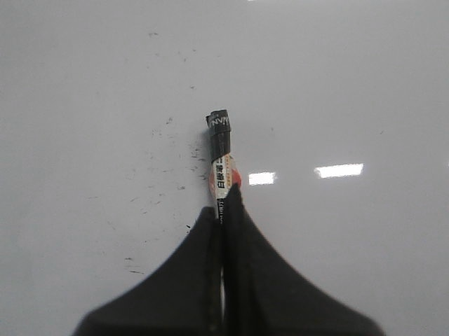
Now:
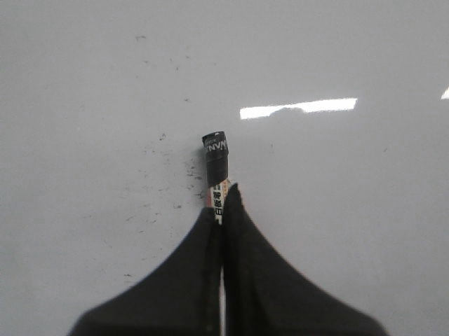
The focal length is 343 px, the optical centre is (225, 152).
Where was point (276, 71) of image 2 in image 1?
[274, 62]
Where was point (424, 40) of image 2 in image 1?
[409, 34]
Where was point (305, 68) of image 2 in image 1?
[301, 60]
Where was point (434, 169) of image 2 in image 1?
[433, 151]
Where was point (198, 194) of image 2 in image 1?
[201, 176]
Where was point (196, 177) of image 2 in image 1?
[200, 159]
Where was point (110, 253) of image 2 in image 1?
[113, 235]
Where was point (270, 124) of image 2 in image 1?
[270, 109]
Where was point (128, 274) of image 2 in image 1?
[129, 258]
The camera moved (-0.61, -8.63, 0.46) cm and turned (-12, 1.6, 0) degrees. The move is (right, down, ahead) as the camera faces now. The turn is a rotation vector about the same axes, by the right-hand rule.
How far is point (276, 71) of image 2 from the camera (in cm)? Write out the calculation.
Same point in image 1: (274, 62)
Lens distortion: small
With the camera's turn undone = (274, 62) rotated by (12, -1.6, 0) degrees = (268, -20)
Disparity in y = -20 - 71 = -91 px
Pixels from centre = -20 - 152 = -172 px
Depth = (focal length * move down - pixels from centre * move ahead) / disparity = (343 * (-8.63) - (-172) * 0.46) / (-91) = (-2960.09 - (-79.12)) / (-91) = -2880.97 / (-91) = 31.7 cm
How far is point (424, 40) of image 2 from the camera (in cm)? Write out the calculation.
Same point in image 1: (409, 34)
Lens distortion: small
With the camera's turn undone = (409, 34) rotated by (12, -1.6, 0) degrees = (415, -51)
Disparity in y = -51 - 40 = -91 px
Pixels from centre = -51 - 152 = -203 px
Depth = (focal length * move down - pixels from centre * move ahead) / disparity = (343 * (-8.63) - (-203) * 0.46) / (-91) = (-2960.09 - (-93.38)) / (-91) = -2866.71 / (-91) = 31.5 cm
